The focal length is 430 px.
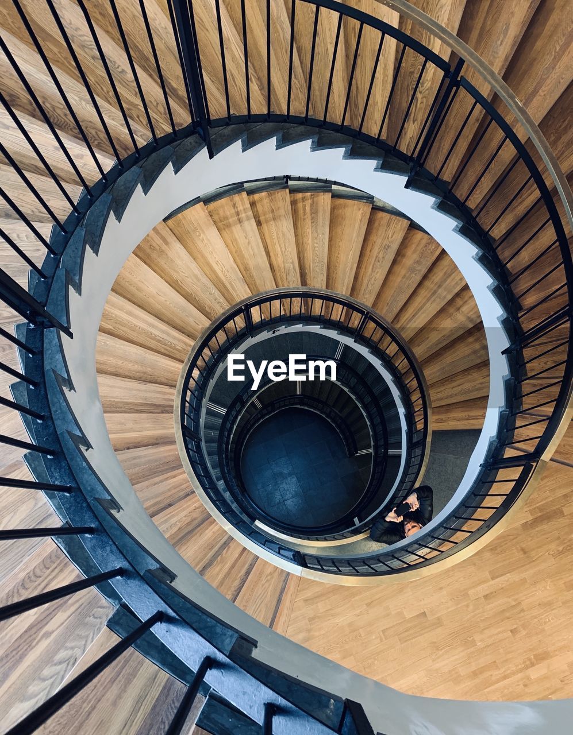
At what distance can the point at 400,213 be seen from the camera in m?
6.05

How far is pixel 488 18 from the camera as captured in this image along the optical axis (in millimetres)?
3824

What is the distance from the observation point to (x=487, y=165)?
4.09 m

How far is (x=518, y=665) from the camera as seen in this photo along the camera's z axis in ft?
15.0

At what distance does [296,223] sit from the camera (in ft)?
19.0

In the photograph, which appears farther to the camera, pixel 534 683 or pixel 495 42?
pixel 534 683

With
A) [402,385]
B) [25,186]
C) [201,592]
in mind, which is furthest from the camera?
[402,385]

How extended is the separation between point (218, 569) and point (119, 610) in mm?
3155

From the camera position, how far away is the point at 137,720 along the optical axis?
6.16ft

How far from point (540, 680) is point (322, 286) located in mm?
5174

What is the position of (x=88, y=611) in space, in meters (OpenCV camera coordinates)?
(-1.01, 1.25, 2.19)

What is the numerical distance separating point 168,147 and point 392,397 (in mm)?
6594

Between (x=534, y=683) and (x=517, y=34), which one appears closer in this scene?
(x=517, y=34)

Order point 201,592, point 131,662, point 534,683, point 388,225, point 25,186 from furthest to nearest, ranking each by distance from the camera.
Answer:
point 388,225 → point 534,683 → point 201,592 → point 25,186 → point 131,662

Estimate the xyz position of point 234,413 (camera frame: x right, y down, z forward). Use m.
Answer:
(-1.15, 1.02, 9.45)

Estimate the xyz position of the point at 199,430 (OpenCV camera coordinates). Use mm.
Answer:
(-1222, 894, 6039)

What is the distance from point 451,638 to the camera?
4.67 m

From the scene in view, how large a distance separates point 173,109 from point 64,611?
12.4ft

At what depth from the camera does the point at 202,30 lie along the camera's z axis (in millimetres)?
3688

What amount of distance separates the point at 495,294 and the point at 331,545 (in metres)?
5.41

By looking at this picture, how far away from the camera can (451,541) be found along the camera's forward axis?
516cm

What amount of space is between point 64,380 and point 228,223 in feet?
11.4

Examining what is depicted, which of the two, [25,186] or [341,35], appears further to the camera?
[341,35]
